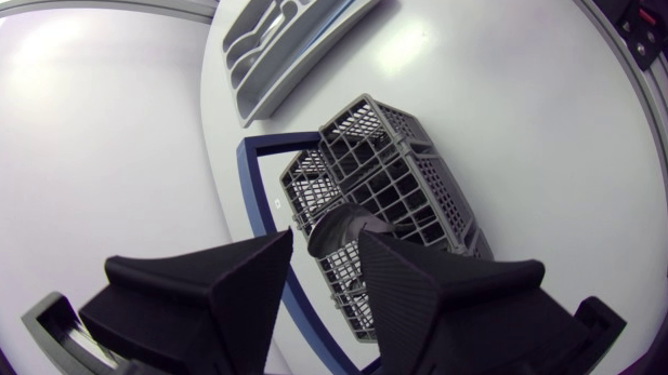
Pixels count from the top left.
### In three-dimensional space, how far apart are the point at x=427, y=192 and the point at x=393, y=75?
~200 mm

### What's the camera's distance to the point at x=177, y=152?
~648 mm

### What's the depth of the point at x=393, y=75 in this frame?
~301 mm

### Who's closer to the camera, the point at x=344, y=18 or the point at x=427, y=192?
The point at x=427, y=192

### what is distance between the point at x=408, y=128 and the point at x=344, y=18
~193 mm

